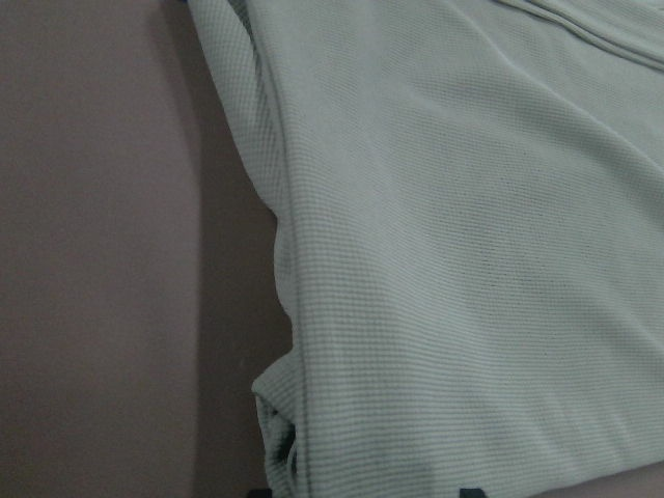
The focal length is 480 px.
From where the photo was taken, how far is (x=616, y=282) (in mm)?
264

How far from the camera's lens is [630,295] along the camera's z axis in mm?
265

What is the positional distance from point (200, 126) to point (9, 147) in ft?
0.216

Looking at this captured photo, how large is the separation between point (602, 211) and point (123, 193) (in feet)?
0.812

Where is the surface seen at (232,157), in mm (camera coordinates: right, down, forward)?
(-40, -38, 194)

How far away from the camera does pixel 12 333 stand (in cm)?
15.0

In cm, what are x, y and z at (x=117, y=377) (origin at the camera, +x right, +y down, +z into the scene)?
(-7.1, 4.1, 15.9)

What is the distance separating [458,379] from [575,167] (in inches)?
5.83

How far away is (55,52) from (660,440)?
328 millimetres

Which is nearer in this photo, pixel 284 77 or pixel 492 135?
pixel 284 77

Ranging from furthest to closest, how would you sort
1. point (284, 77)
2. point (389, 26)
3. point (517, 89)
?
point (517, 89) → point (389, 26) → point (284, 77)

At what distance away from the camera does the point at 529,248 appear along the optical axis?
24.4 centimetres

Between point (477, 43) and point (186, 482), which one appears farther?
point (477, 43)

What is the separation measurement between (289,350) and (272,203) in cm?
5.6

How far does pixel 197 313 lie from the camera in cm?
17.3

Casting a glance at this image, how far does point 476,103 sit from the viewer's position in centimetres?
25.1

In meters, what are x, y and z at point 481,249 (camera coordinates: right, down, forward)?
(0.072, -0.001, 0.232)

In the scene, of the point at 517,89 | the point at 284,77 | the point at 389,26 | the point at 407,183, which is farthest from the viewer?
the point at 517,89

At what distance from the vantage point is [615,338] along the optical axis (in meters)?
0.252

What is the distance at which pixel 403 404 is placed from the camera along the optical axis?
0.160m

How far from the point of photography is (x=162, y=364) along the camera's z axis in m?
0.165

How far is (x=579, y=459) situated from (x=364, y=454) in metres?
0.129
